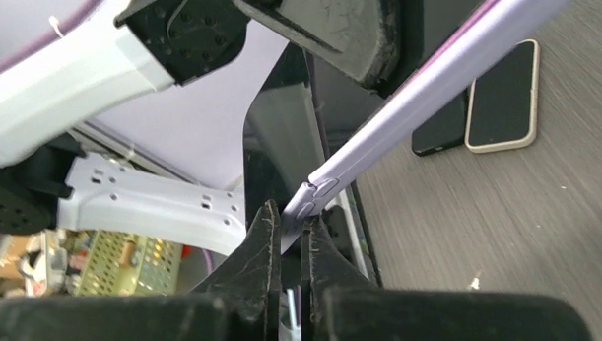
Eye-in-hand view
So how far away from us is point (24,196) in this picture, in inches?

13.7 inches

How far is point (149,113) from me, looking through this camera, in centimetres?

72.1 centimetres

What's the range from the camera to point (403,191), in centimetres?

54.8 centimetres

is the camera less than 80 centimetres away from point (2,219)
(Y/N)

Y

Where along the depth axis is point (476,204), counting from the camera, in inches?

18.4 inches

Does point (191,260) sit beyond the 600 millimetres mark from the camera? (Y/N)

Y

